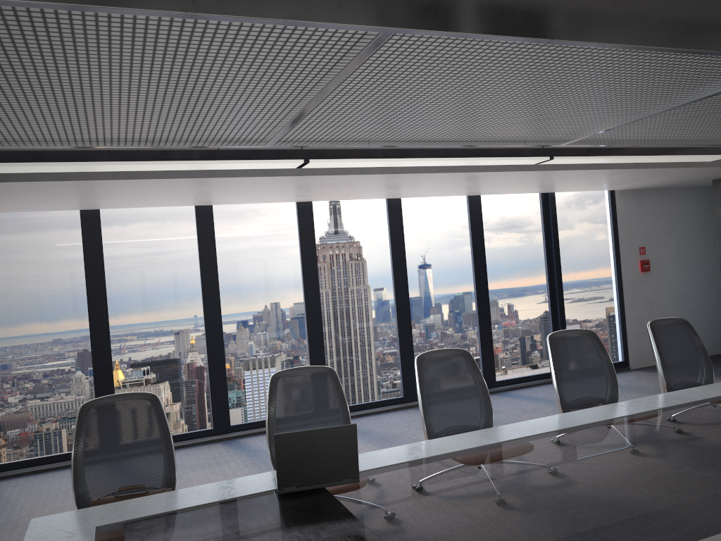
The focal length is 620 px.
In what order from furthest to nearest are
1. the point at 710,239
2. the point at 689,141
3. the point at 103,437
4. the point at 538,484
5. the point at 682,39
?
the point at 710,239 → the point at 689,141 → the point at 103,437 → the point at 538,484 → the point at 682,39

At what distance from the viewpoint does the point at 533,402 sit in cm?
734

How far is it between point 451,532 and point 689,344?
3.15m

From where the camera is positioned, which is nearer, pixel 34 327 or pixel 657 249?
pixel 34 327

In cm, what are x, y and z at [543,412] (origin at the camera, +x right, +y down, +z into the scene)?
(201, 155, 683)

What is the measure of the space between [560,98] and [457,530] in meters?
1.69

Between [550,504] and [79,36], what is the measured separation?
221cm

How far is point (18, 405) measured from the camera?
6.14 metres

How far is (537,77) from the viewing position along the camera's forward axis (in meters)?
2.15

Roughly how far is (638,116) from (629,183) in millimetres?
5557

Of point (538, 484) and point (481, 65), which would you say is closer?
point (481, 65)

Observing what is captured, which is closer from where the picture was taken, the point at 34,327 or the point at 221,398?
the point at 34,327

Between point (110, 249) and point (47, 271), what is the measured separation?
63 centimetres

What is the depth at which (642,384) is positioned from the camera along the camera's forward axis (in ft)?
25.7

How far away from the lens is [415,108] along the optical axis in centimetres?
244

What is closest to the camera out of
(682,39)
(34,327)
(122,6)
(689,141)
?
(122,6)

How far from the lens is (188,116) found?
7.49 ft

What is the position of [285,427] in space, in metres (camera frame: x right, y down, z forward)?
(-0.42, 0.88, 3.50)

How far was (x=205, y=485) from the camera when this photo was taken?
2952 millimetres

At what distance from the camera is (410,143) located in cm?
307

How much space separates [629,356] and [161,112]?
8258 millimetres

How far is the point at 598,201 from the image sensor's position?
28.9 feet

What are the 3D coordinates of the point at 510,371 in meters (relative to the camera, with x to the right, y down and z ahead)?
(1.99, 1.33, 8.25)
